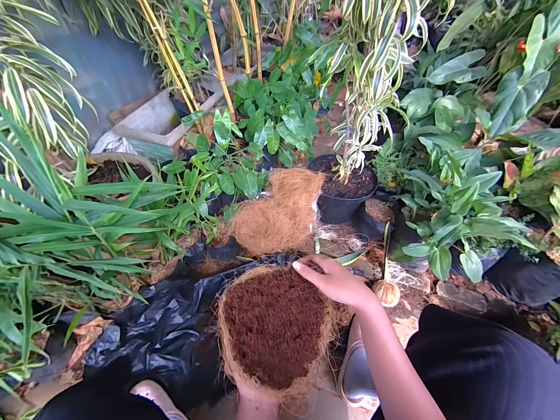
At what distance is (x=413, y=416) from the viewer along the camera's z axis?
29.6 centimetres

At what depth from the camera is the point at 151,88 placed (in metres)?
1.28

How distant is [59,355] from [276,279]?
70.7cm

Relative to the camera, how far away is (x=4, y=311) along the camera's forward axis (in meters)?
0.42

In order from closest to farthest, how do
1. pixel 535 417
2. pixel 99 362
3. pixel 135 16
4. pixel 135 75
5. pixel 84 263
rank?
pixel 535 417 < pixel 84 263 < pixel 99 362 < pixel 135 16 < pixel 135 75

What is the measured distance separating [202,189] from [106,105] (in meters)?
0.78

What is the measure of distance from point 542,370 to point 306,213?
0.59 meters

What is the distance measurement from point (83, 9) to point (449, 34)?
1.59 meters

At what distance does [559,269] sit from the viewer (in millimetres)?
709

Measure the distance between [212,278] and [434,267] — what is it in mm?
683

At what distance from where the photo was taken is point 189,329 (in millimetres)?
748

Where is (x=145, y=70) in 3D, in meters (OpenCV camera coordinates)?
(-0.691, -0.716, 1.214)

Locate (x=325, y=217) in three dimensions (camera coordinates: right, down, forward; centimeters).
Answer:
(19.1, 3.3, 100.1)

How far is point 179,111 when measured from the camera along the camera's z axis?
1.26 metres

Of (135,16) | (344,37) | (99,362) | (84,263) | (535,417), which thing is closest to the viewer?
(535,417)

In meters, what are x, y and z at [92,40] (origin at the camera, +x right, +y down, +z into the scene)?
(-0.738, -0.669, 0.931)

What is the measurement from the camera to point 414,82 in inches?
47.46

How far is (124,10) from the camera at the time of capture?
85.8cm

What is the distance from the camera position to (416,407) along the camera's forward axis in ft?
0.98

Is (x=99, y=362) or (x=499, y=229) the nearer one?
(x=499, y=229)

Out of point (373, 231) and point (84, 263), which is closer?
point (84, 263)

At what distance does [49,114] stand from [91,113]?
0.74 meters

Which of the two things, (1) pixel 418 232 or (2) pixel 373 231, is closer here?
(1) pixel 418 232
